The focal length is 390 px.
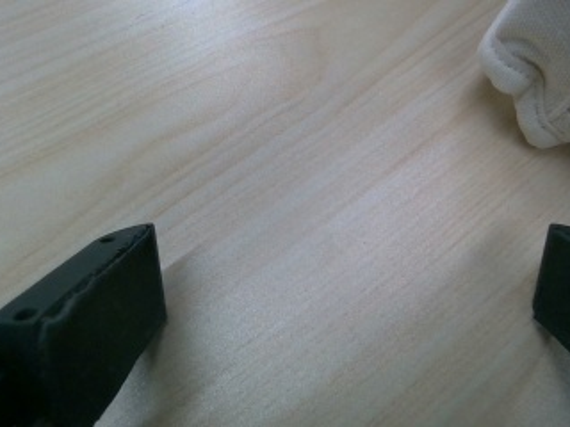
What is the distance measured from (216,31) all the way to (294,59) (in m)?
0.04

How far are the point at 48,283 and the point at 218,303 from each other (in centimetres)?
5.1

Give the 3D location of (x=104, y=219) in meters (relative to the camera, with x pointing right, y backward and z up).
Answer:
(-0.056, -0.124, -0.002)

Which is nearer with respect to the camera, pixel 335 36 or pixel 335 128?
pixel 335 128

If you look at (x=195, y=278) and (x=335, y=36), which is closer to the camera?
(x=195, y=278)

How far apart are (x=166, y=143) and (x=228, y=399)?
84 mm

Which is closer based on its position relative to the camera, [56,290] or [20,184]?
[56,290]

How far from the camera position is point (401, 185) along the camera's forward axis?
0.12 m

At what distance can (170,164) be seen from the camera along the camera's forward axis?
0.13 metres

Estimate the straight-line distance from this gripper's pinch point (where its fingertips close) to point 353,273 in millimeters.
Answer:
11

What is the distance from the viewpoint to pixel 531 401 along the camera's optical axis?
9.6cm

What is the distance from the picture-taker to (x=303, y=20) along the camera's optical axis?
0.16 metres

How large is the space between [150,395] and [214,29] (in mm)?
135

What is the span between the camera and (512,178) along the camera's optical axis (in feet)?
0.41

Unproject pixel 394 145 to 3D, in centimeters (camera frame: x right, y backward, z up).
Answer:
(3.8, -13.1, 2.4)

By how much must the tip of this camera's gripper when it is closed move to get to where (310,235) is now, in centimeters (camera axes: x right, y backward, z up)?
(-0.8, -0.6, 0.1)

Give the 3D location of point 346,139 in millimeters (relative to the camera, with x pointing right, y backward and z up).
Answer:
(21, -133, 26)

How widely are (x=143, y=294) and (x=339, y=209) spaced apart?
6.4 centimetres

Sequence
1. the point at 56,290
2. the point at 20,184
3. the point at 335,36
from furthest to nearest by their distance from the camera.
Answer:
the point at 335,36
the point at 20,184
the point at 56,290

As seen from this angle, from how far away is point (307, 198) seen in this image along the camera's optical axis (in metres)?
0.12

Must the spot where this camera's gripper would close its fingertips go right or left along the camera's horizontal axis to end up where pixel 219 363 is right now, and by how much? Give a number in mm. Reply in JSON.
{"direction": "left", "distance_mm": 34}

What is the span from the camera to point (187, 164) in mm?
131

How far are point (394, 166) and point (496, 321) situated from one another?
0.185ft

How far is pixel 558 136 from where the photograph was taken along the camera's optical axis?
11.9cm

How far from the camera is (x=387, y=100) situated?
14.0 centimetres

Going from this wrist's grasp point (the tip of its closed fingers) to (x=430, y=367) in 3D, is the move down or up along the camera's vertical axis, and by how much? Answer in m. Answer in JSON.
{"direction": "down", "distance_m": 0.034}

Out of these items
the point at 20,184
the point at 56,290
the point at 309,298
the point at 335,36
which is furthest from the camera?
the point at 335,36
